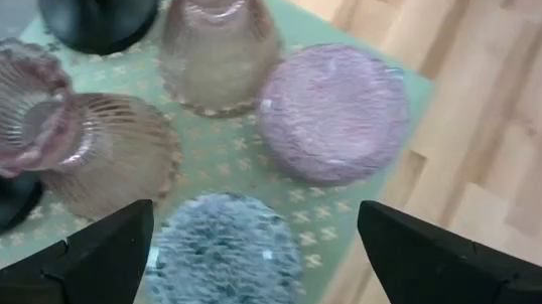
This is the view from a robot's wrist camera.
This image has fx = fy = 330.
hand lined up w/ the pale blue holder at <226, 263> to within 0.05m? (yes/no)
Yes.
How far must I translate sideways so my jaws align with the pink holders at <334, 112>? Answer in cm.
Right by 3.4cm.
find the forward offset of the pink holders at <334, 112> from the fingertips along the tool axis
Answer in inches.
1.5in.
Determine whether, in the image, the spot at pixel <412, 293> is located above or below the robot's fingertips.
Below.
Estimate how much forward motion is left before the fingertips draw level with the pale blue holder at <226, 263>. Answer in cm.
0.8cm.
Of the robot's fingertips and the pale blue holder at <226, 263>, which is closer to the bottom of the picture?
The pale blue holder at <226, 263>.
